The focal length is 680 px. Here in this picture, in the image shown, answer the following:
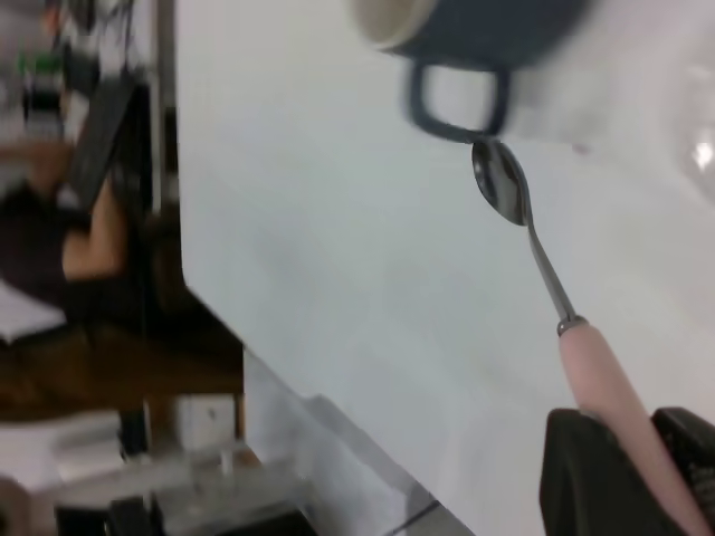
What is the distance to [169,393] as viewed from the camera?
6.952 feet

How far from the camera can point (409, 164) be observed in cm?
44.5

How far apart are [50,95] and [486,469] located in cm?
237.8

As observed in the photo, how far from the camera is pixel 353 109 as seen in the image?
0.501 meters

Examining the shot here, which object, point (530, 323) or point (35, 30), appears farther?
point (35, 30)

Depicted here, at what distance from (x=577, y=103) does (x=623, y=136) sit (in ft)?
0.105

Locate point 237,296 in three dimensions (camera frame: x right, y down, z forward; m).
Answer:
(-0.129, 0.025, 0.760)

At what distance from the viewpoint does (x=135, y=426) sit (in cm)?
306.1

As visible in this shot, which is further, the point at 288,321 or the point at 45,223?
the point at 45,223

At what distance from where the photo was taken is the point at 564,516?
112mm

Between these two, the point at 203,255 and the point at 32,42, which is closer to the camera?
the point at 203,255

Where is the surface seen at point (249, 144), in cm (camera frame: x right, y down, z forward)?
(-10.3, -13.0, 68.2)

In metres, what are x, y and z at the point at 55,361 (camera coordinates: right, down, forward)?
(-0.870, 0.255, 2.008)

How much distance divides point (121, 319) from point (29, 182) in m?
0.566

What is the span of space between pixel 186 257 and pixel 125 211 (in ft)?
3.154

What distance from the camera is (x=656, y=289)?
29.5cm

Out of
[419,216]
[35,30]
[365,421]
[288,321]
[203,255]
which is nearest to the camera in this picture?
[419,216]

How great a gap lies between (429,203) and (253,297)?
1.098ft

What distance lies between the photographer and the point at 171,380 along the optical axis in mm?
2085

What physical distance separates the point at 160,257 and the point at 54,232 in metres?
0.323

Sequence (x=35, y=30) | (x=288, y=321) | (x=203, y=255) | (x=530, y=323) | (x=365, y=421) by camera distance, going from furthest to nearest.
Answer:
(x=35, y=30), (x=203, y=255), (x=288, y=321), (x=365, y=421), (x=530, y=323)

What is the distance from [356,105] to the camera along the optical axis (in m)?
0.496

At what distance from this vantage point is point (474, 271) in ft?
1.307
